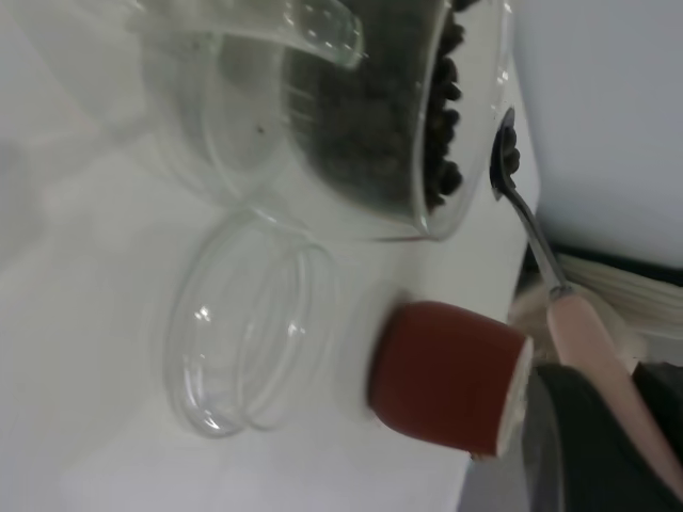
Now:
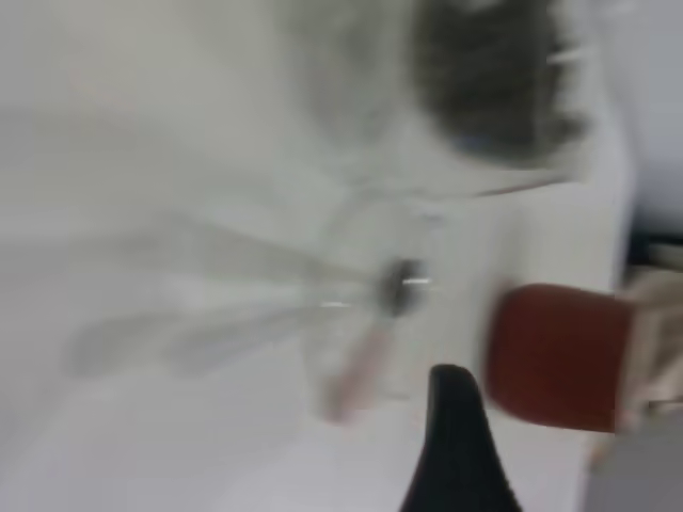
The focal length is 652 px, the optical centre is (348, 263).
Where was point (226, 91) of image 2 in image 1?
[76, 105]
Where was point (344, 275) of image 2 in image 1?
[212, 298]
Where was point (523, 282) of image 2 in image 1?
[417, 297]
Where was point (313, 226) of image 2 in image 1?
[178, 248]
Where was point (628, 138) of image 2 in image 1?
[543, 156]
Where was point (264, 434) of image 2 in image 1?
[98, 466]
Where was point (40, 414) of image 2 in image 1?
out of view
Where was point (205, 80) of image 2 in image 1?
[48, 93]
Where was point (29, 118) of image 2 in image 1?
out of view
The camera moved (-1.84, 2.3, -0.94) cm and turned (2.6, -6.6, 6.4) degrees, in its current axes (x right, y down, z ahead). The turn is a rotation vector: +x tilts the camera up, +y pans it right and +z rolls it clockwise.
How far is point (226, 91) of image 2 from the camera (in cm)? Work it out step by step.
In image 1: (76, 105)
Lens distortion: small
With the camera's turn undone = (76, 105) rotated by (-2.6, 6.6, -6.4) degrees = (149, 167)
Parallax in x = 149 − 226 = -77 px
Pixels from centre = 149 − 348 = -199 px
Depth = (focal length × move right − pixels from centre × move ahead) ÷ parallax = (652 × (-1.84) − (-199) × (-0.94)) ÷ (-77) = (-1199.68 − 187.06) ÷ (-77) = -1386.74 ÷ (-77) = 18.0 cm
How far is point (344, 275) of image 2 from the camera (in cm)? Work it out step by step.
In image 1: (212, 298)
Lens distortion: small
With the camera's turn undone = (212, 298) rotated by (-2.6, 6.6, -6.4) degrees = (295, 338)
Parallax in y = 338 − 275 = 63 px
Pixels from centre = 338 − 263 = 75 px
Depth = (focal length × move down − pixels from centre × move ahead) ÷ parallax = (652 × 2.3 − 75 × (-0.94)) ÷ 63 = (1499.6 − (-70.5)) ÷ 63 = 1570.1 ÷ 63 = 24.9 cm
